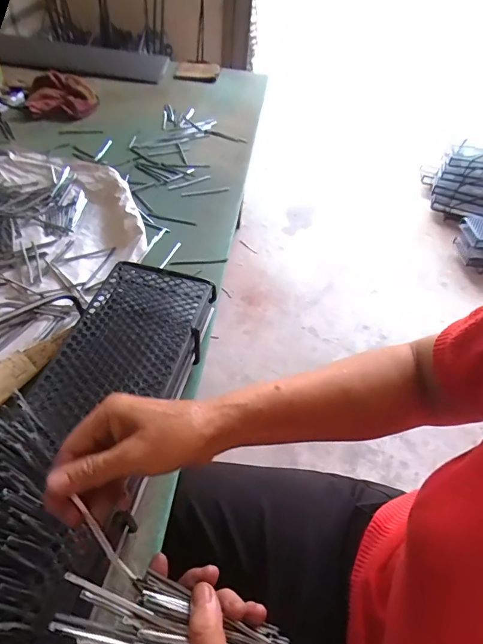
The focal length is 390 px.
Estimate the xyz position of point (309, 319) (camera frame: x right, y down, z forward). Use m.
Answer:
(0.254, -0.010, 1.454)

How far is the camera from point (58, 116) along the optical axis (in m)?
1.011

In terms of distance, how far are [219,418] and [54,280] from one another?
0.460m

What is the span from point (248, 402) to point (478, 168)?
210.1 cm

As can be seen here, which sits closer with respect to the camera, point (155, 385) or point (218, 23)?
point (155, 385)

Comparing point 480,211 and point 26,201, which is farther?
point 480,211

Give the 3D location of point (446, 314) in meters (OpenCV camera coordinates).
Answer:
(0.799, -0.029, 1.517)

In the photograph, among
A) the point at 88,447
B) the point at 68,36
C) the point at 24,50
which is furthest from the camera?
the point at 68,36

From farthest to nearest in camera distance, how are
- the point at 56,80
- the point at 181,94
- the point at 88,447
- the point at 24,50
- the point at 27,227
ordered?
1. the point at 24,50
2. the point at 181,94
3. the point at 56,80
4. the point at 27,227
5. the point at 88,447

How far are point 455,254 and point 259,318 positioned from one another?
1.052 m

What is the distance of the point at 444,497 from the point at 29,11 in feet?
7.412

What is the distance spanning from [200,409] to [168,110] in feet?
3.518

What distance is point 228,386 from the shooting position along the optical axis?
1203 millimetres

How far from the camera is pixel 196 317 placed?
0.507 m

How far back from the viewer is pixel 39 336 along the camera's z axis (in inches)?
22.03

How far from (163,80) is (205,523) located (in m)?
1.302

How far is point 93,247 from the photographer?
0.691 meters

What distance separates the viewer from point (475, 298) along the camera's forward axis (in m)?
1.572

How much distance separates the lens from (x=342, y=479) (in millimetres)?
507

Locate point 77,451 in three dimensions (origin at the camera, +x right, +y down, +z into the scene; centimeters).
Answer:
(-11.8, 9.3, 28.0)

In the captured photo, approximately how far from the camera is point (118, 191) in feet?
2.426

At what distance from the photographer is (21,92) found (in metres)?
1.060
